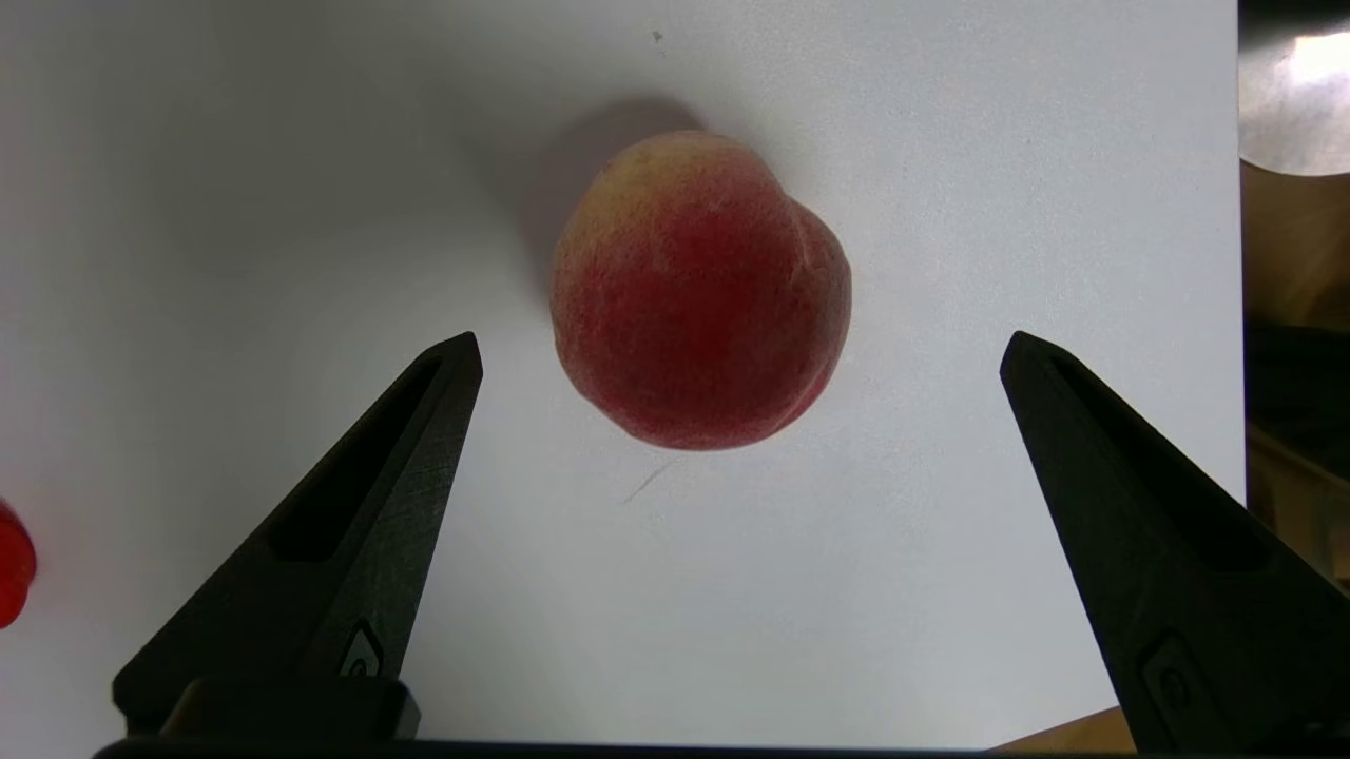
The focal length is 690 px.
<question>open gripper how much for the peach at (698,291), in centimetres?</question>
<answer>6.9 cm.</answer>
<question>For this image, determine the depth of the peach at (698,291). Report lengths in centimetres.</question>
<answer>13.1 cm.</answer>
